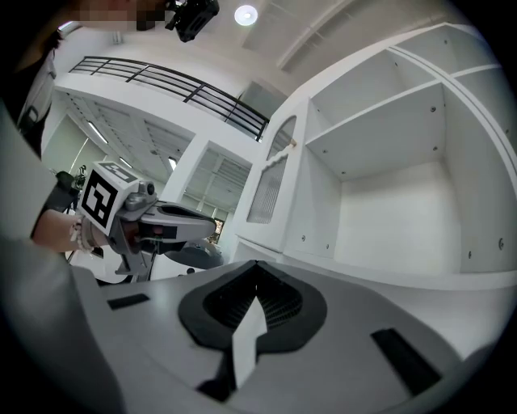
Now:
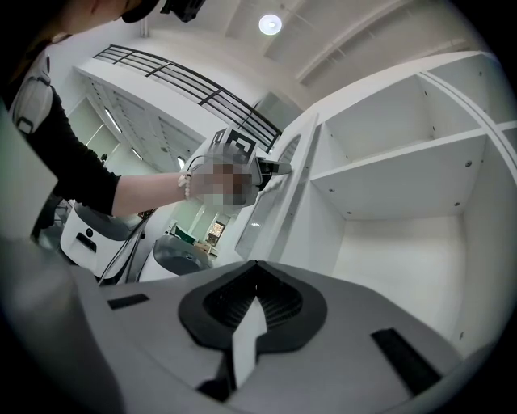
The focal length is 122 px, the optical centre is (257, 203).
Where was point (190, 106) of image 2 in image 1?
[176, 104]
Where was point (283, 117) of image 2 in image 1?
[269, 105]
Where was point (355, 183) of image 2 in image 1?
[344, 141]
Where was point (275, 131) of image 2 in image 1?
[263, 119]
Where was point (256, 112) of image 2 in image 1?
[241, 103]
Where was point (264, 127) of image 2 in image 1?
[251, 116]
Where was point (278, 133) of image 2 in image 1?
[265, 120]
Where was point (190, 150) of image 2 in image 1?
[180, 149]
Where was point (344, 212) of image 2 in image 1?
[339, 172]
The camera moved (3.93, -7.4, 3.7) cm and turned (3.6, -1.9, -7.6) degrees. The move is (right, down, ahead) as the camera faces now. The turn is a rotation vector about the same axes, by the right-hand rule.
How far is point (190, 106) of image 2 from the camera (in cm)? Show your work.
Match in image 1: (176, 104)
Lens distortion: too large to triangulate
Depth by eye ≈ 153.8 cm
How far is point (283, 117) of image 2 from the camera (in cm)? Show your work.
Match in image 1: (269, 105)
Lens distortion: too large to triangulate
Depth by eye ≈ 297.8 cm
